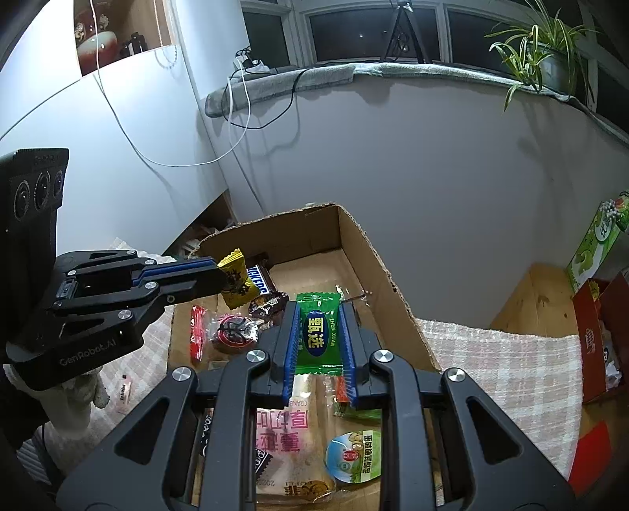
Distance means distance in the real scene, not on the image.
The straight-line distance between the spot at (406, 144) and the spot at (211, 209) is 25.4 in.
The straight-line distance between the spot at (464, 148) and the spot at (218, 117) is 23.9 in.
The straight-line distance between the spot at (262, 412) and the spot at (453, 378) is 4.7 in.
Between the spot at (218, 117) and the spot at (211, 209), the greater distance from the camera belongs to the spot at (211, 209).
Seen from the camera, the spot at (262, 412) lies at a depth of 5.0 in.
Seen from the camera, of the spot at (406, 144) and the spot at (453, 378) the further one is the spot at (406, 144).
